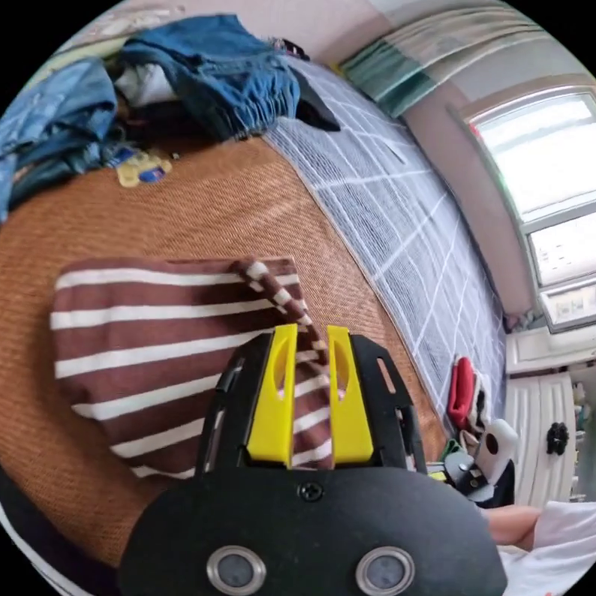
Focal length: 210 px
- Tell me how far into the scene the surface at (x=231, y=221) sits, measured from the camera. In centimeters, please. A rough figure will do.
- About 31 centimeters
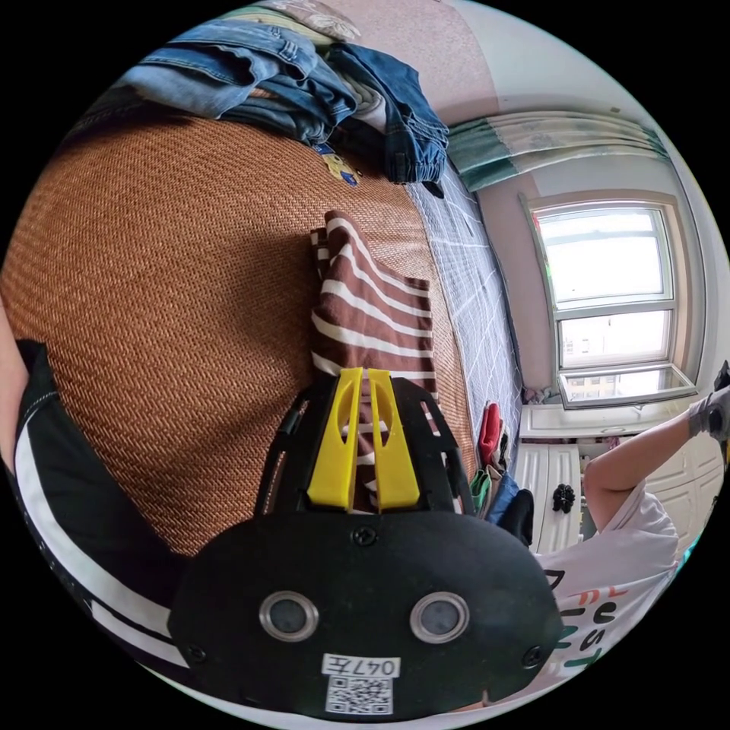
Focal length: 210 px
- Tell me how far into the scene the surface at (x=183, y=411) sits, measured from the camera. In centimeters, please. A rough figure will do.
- About 13 centimeters
